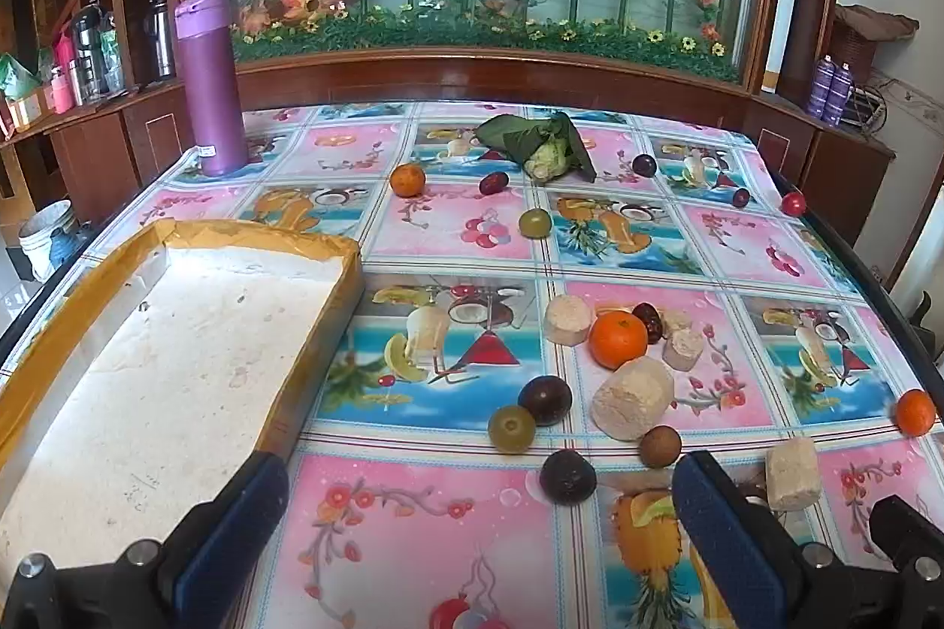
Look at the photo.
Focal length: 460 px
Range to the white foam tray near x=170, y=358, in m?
About 0.250 m
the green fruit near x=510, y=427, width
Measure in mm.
About 22 mm
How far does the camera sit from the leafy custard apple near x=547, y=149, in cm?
About 43.0 cm
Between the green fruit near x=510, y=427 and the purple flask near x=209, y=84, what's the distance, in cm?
About 47.6 cm
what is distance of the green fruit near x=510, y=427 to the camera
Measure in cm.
About 20.9 cm
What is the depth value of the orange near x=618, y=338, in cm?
About 25.3 cm
